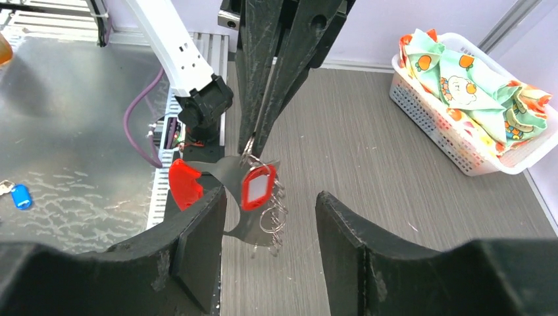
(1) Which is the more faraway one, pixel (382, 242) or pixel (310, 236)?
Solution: pixel (310, 236)
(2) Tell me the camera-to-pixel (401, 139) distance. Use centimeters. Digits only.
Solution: 67
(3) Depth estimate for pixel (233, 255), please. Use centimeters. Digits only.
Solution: 49
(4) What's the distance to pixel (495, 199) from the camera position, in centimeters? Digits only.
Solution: 62
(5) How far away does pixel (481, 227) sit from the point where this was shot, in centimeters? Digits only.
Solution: 59
